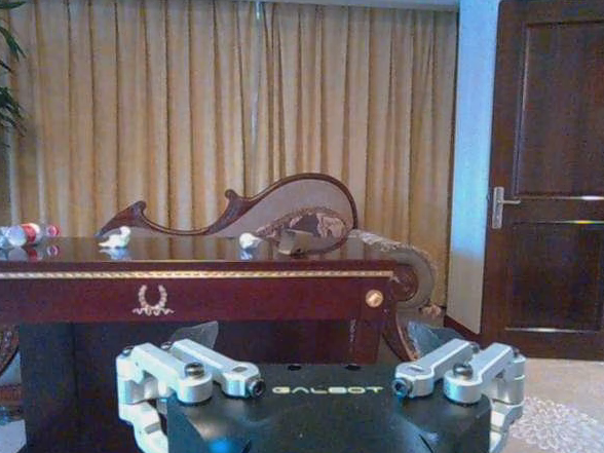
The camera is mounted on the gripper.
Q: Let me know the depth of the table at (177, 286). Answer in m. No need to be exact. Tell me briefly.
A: 0.9 meters from the camera.
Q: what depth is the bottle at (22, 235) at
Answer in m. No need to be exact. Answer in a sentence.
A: I'd say 1.1 meters.
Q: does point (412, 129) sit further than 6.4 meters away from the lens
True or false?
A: false
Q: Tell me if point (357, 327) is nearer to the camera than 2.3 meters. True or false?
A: true
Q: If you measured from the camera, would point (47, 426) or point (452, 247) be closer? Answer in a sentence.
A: Point (47, 426) is closest.
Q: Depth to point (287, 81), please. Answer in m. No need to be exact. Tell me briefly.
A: About 3.0 meters from the camera.
